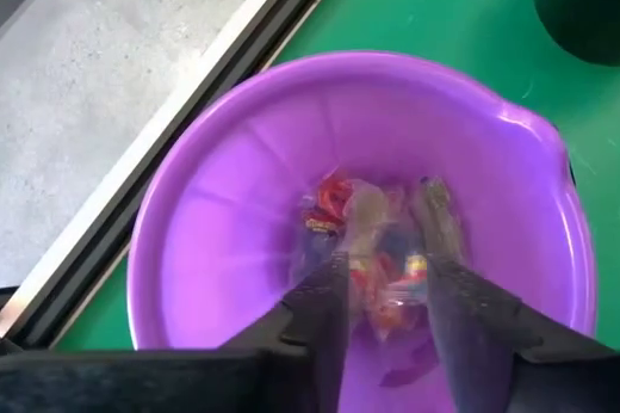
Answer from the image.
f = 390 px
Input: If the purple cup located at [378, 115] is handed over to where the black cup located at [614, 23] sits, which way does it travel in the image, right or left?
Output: Right.
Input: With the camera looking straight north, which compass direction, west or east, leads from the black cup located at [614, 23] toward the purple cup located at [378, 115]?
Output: West.
